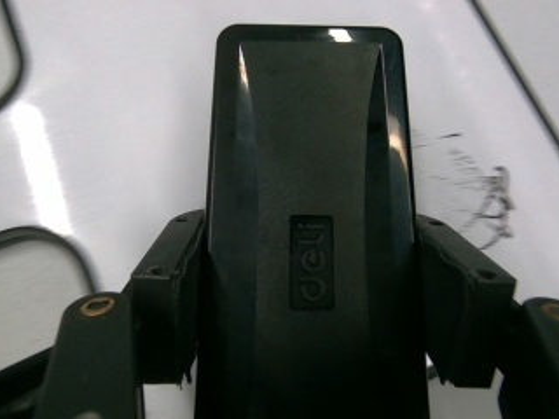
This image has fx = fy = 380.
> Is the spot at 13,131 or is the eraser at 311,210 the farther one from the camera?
the spot at 13,131
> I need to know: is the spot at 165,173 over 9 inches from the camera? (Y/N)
N
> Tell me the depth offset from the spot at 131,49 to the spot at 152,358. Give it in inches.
-2.5 inches
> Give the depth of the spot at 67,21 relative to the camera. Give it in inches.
5.0 inches
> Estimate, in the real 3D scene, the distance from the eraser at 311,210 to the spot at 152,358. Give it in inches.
1.6 inches
